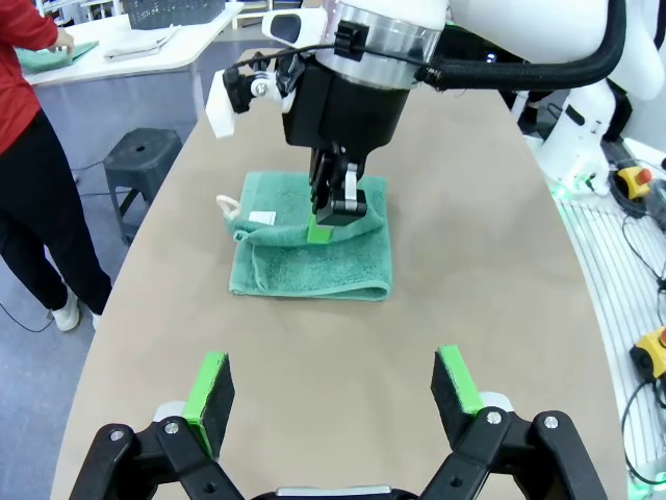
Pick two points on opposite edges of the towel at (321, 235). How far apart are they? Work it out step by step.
Actual size ≈ 18.5 cm
Edges: (232, 232), (389, 238)
Size in pixels = √((389 - 232)² + (238 - 232)²) = 157 px
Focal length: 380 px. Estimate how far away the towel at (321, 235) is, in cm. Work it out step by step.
Depth = focal length · actual size / size in pixels = 380 · 18.5 / 157 = 44.8 cm
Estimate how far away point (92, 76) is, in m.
0.774
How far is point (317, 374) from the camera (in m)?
0.347
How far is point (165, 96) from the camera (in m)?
2.346
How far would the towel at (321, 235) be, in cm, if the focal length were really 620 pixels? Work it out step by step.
Depth = focal length · actual size / size in pixels = 620 · 18.5 / 157 = 73.1 cm
